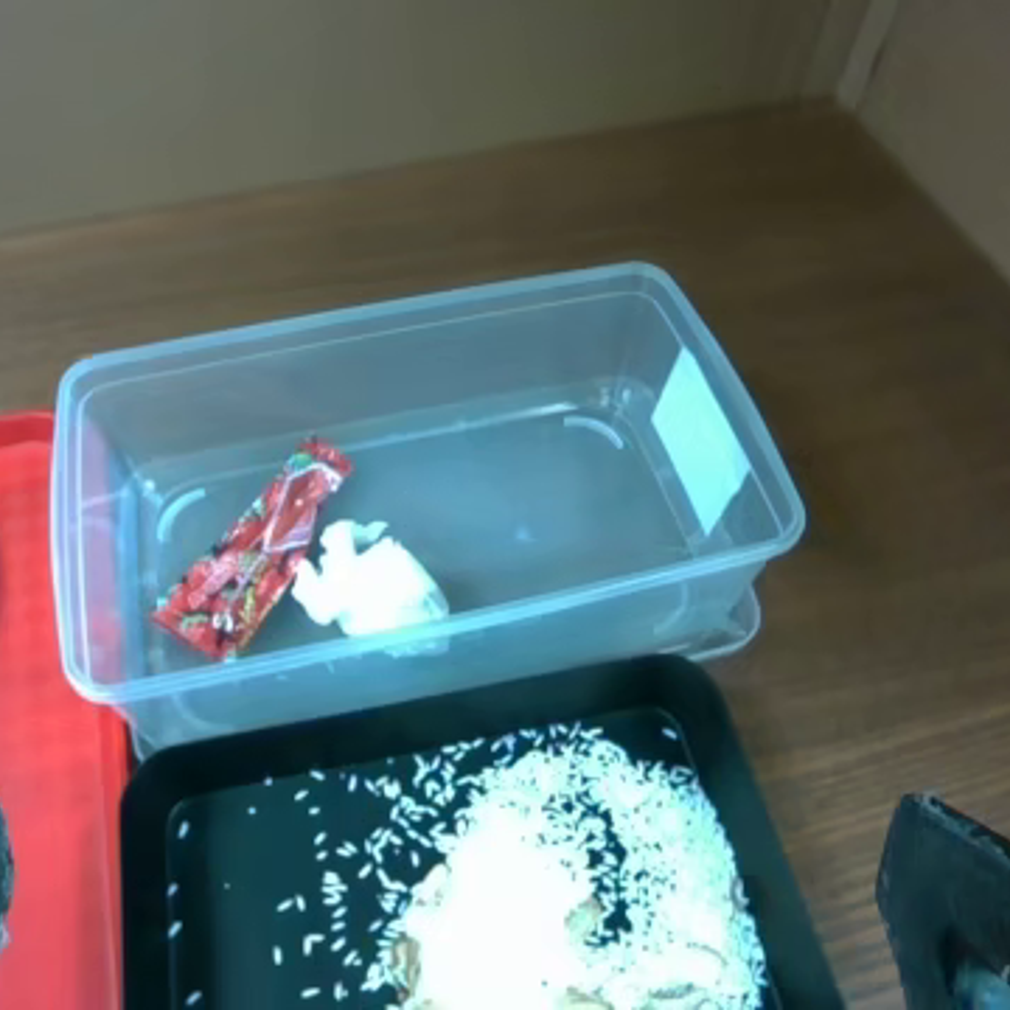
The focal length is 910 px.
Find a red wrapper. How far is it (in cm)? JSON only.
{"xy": [211, 613], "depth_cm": 45.5}
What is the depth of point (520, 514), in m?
0.504
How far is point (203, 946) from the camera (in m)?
0.384
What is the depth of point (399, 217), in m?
0.659
